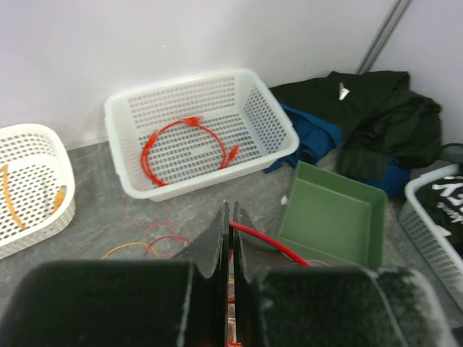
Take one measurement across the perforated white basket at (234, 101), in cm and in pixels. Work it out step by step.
True size ≈ 35.3 cm
Edge pixels: (112, 155), (279, 105)
Apparent size = √((279 - 112)² + (155 - 105)²) = 174 px
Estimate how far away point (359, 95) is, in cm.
68.7
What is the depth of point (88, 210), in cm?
56.2
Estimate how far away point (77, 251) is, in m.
0.518
